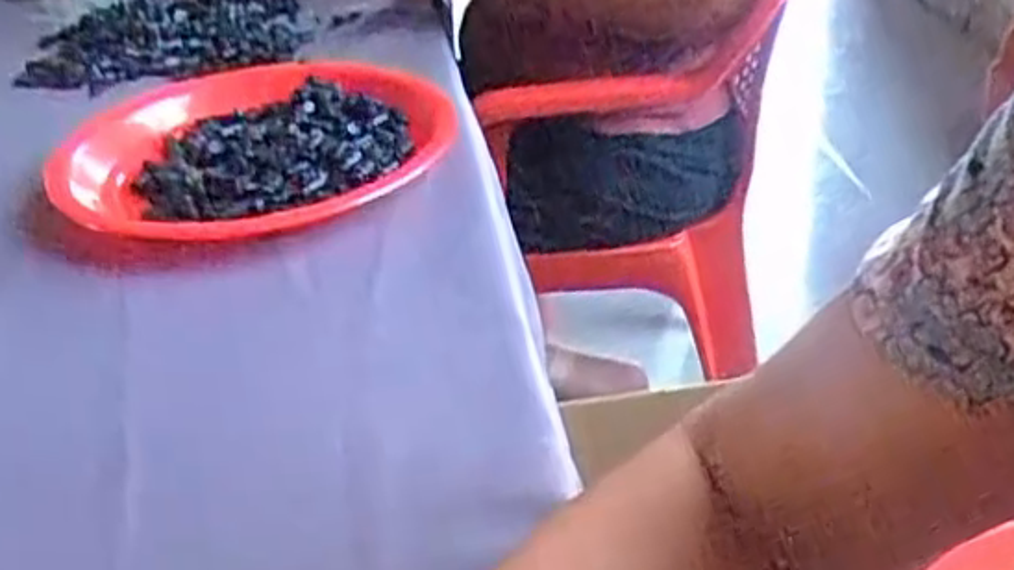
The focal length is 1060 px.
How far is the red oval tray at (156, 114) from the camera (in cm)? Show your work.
Edge pixels: (44, 192), (455, 109)
Actual span ≈ 27.8 cm
Span in pixels = √((455 − 44)² + (192 − 109)²) = 419 px
Distance from the camera = focal length × actual span / span in pixels = 1060 × 27.8 / 419 = 70.3 cm
